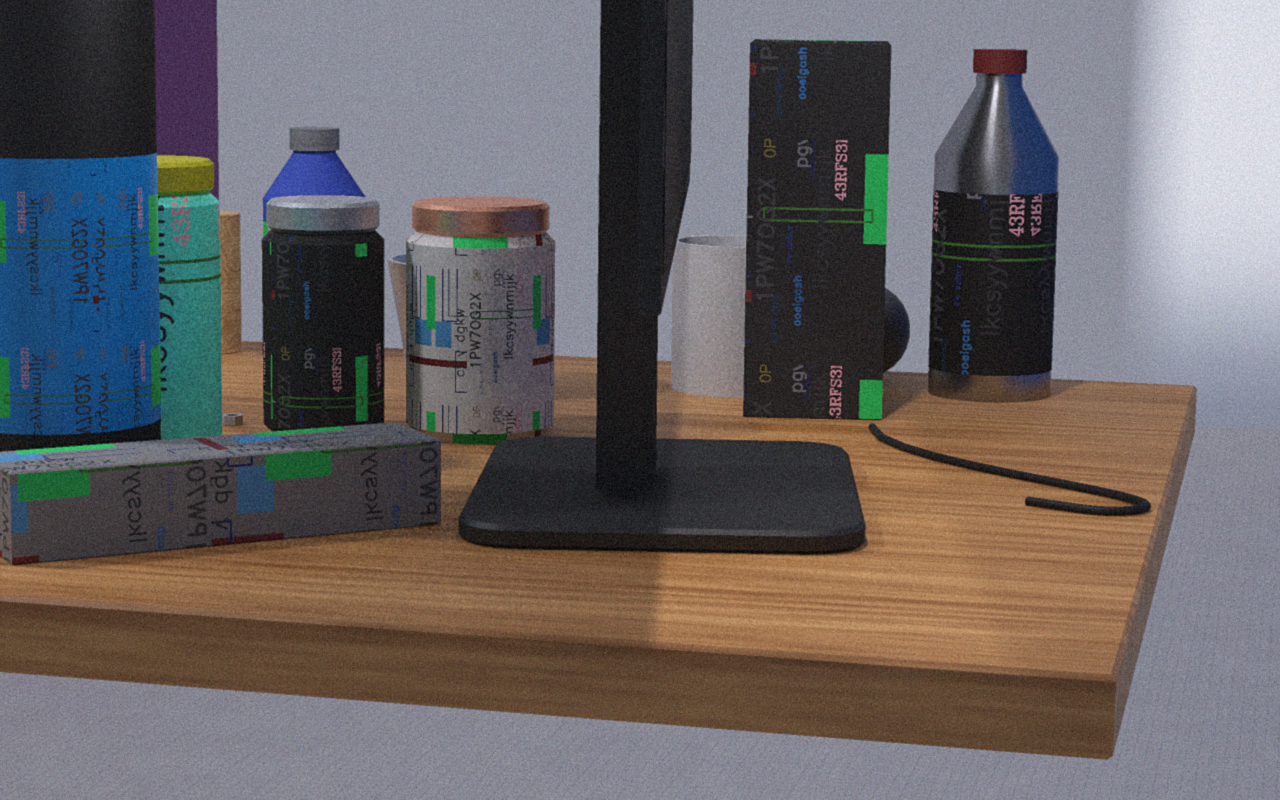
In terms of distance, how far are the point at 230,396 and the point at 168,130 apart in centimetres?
315.4

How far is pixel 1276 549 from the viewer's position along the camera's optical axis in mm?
4508

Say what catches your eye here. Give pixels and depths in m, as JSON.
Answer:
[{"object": "monitor", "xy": [683, 473], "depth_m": 1.219}, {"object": "jar", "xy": [480, 319], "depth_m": 1.332}]

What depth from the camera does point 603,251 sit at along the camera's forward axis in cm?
116.2

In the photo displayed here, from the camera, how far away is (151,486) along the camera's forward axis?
108.2 cm

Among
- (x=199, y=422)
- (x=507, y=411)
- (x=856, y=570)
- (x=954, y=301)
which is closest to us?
(x=856, y=570)

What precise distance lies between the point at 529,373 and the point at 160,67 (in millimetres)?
3299

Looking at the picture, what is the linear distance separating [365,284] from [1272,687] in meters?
2.53

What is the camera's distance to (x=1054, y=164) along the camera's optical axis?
1.50 metres

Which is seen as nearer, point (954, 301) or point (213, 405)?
point (213, 405)

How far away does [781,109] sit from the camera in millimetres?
1412

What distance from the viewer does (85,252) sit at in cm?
111.7

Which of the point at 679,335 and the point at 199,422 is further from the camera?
the point at 679,335

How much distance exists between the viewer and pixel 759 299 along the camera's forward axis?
1429 millimetres

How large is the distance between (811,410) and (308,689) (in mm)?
510

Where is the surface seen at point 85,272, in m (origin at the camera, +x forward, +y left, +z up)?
(1.118, 0.231, 0.053)

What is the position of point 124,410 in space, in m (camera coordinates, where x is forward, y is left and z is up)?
(1.138, 0.218, -0.004)

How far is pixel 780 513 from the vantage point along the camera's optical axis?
1.13 m
